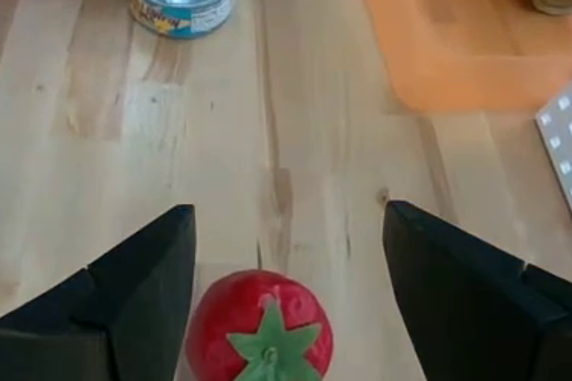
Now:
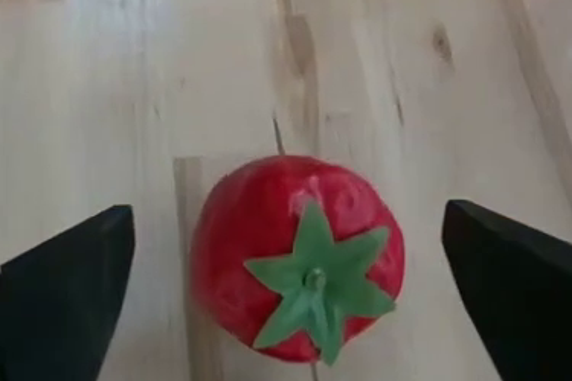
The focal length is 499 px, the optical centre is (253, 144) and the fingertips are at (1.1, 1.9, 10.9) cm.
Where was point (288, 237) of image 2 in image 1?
[255, 322]
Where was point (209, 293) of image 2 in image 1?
[201, 357]
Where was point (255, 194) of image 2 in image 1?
[237, 292]
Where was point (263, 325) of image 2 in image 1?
[233, 380]
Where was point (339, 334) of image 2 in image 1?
out of view
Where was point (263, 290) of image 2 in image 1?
[236, 355]
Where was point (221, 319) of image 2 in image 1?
[206, 376]
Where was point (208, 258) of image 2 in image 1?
[202, 332]
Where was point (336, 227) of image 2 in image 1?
[287, 321]
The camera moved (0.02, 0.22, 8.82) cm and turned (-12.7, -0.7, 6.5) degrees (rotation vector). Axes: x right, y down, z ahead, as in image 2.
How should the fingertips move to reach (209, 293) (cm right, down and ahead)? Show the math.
Match in image 1: (201, 357)
Lens distortion: small
With the camera's turn undone = (201, 357) rotated by (12.7, 0.7, -6.5) degrees = (227, 240)
Shift in y = 240 - 293 = -53 px
Pixels from centre = 240 - 144 = 96 px
Depth = (focal length × move down - pixels from centre × move ahead) / shift = (499 × 0.22 - 96 × 8.82) / (-53) = (109.78 - 846.72) / (-53) = -736.94 / (-53) = 13.9 cm
Right of the camera = (x - centre x) × depth / focal length = (209 - 253) × 13.9 / 499 = -1.2 cm
Down from the camera = (y - centre y) × depth / focal length = (293 - 144) × 13.9 / 499 = 4.2 cm
Offset = (right, down, depth) - fingertips = (-1.2, 4.2, 13.9) - (1.1, 1.9, 10.9) = (-2.3, 2.3, 3.0) cm
If I closed now, would that point be between the fingertips? no
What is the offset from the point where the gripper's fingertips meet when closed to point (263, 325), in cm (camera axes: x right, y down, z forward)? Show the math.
Match in image 1: (233, 380)
Lens distortion: small
With the camera's turn undone = (233, 380) rotated by (12.7, 0.7, -6.5) degrees = (259, 256)
Shift in y = 256 - 325 = -69 px
Pixels from centre = 256 - 144 = 112 px
Depth = (focal length × move down - pixels from centre × move ahead) / shift = (499 × 0.22 - 112 × 8.82) / (-69) = (109.78 - 987.84) / (-69) = -878.06 / (-69) = 12.7 cm
Right of the camera = (x - centre x) × depth / focal length = (263 - 253) × 12.7 / 499 = 0.3 cm
Down from the camera = (y - centre y) × depth / focal length = (325 - 144) × 12.7 / 499 = 4.6 cm
Offset = (right, down, depth) - fingertips = (0.3, 4.6, 12.7) - (1.1, 1.9, 10.9) = (-0.8, 2.7, 1.8) cm
If I closed now, would that point be between the fingertips? no
